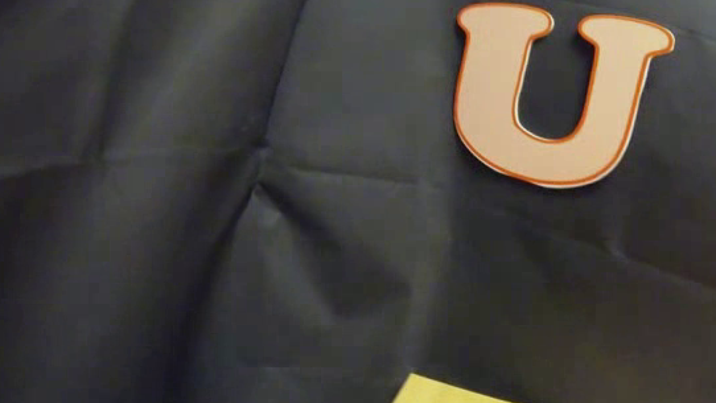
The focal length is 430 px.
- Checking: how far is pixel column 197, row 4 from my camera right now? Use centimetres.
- 49.0 cm.
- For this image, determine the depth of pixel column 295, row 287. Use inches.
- 26.7 in.
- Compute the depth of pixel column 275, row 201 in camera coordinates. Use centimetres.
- 68.2 cm.
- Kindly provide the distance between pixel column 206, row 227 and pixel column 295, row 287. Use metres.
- 0.186 m.
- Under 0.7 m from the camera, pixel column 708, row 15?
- Yep.
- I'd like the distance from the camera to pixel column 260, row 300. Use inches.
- 26.7 in.
